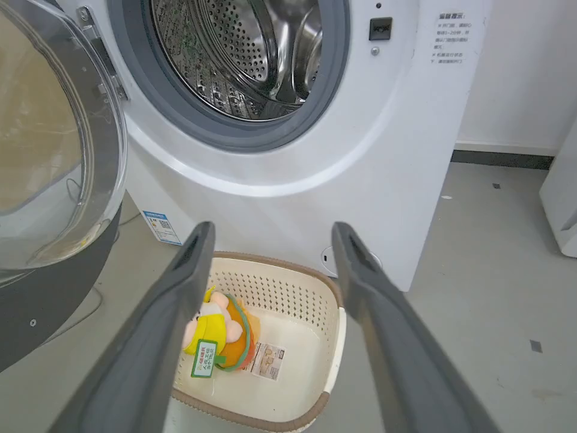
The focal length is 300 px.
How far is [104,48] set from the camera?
41.8 cm

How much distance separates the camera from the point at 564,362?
0.498 metres

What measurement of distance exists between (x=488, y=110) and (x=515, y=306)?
496 millimetres

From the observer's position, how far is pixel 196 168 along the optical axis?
1.781 ft

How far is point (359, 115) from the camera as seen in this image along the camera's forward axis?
1.279 feet

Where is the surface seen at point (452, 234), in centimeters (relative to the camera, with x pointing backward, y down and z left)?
(-71.5, 4.2, -37.9)

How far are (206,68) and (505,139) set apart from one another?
812 millimetres

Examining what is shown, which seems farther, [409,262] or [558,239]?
[558,239]

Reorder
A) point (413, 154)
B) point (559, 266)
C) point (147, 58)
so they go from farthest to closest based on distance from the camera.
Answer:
point (559, 266) → point (147, 58) → point (413, 154)

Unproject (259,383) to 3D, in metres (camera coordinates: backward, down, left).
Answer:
(-0.508, 0.288, 0.051)

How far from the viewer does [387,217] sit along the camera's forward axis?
469 mm

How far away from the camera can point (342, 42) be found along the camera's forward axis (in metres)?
0.336

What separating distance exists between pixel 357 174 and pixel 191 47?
562mm

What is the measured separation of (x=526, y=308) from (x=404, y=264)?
26.3 centimetres

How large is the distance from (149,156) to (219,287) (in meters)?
0.285

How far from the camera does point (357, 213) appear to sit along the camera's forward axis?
1.578 ft

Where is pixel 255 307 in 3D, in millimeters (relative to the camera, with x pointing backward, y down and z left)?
(-591, 181, 67)

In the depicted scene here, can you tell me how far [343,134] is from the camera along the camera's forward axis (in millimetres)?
413

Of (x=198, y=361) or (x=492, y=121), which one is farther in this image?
(x=492, y=121)

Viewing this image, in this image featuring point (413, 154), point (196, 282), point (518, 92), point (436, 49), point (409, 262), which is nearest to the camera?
point (196, 282)

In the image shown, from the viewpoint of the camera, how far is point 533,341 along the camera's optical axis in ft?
1.736

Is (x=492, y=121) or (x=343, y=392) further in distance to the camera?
(x=492, y=121)

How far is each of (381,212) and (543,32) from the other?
1.948 ft
